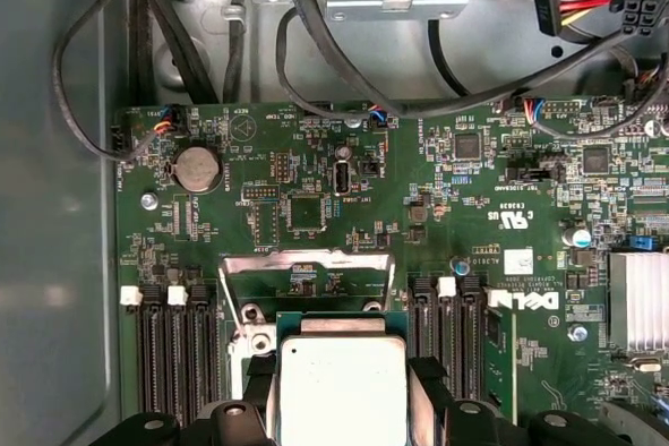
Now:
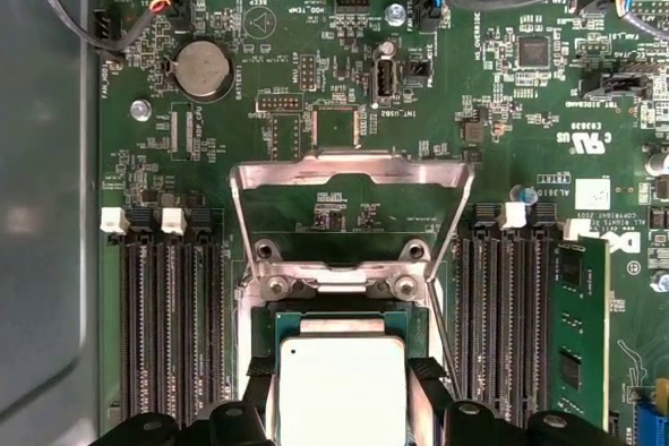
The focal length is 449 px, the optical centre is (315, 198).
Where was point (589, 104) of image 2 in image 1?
[514, 188]
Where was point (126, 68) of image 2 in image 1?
[136, 167]
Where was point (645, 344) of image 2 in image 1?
[564, 383]
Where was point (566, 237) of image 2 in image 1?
[489, 303]
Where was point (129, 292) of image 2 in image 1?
[144, 348]
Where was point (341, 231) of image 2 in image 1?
[312, 296]
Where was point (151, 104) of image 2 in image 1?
[157, 196]
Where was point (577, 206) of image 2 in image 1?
[506, 272]
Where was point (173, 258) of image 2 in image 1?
[178, 323]
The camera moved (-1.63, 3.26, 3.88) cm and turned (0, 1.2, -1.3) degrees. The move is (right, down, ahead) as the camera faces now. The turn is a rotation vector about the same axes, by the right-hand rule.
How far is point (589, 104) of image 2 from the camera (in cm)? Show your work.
Match in image 1: (514, 188)
Lens distortion: small
With the camera's turn undone = (514, 188) rotated by (0, -1.2, 1.3) degrees = (503, 192)
Shift in y = 192 - 104 = 88 px
Pixels from centre = 192 - 198 = -6 px
Depth = (focal length * move down - pixels from centre * move ahead) / shift = (449 * 3.26 - (-6) * 3.88) / 88 = (1463.74 - (-23.28)) / 88 = 1487.02 / 88 = 16.9 cm
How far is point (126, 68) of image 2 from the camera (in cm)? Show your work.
Match in image 1: (136, 167)
Lens distortion: small
With the camera's turn undone = (136, 167) rotated by (0, -1.2, 1.3) degrees = (126, 163)
Shift in y = 163 - 68 = 95 px
Pixels from centre = 163 - 198 = -35 px
Depth = (focal length * move down - pixels from centre * move ahead) / shift = (449 * 3.26 - (-35) * 3.88) / 95 = (1463.74 - (-135.8)) / 95 = 1599.54 / 95 = 16.8 cm
